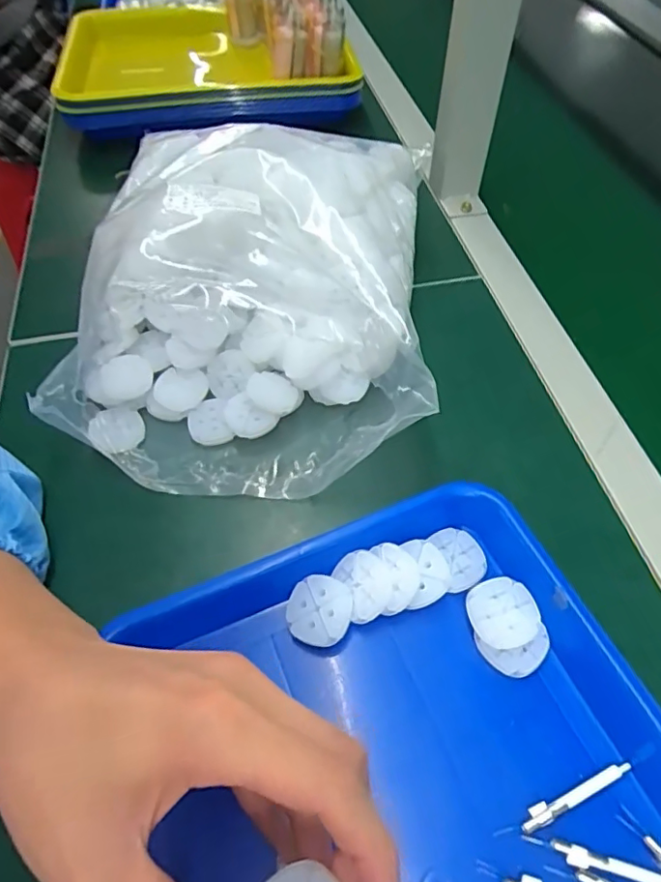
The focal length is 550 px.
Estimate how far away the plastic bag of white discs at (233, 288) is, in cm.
41.1
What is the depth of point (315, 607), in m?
0.289
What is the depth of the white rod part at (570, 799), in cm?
25.0
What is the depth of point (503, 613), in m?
0.285
